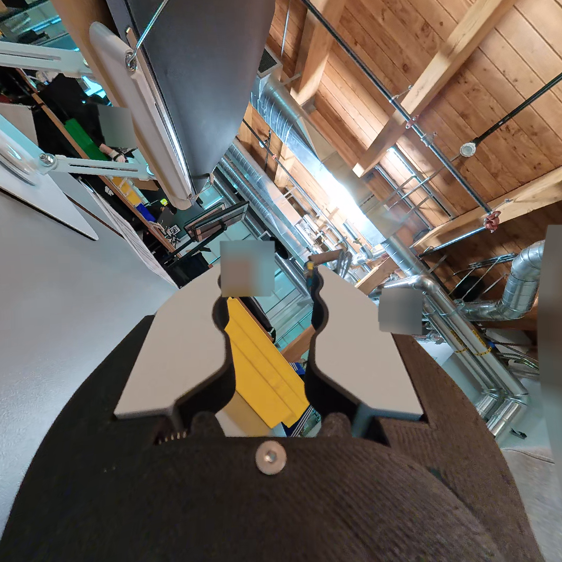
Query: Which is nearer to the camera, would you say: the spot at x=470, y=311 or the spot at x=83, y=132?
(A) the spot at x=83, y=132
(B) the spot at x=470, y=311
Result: A
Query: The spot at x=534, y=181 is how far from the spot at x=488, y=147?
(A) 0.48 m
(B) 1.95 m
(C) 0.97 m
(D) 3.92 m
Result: A
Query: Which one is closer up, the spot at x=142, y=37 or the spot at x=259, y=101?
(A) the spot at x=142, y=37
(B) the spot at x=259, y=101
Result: A
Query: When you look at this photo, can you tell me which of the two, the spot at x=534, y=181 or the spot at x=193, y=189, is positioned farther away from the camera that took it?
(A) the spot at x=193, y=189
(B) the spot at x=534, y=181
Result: B
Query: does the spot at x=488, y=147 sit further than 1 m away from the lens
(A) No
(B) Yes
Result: B
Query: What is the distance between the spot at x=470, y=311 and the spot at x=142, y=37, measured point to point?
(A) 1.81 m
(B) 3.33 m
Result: B
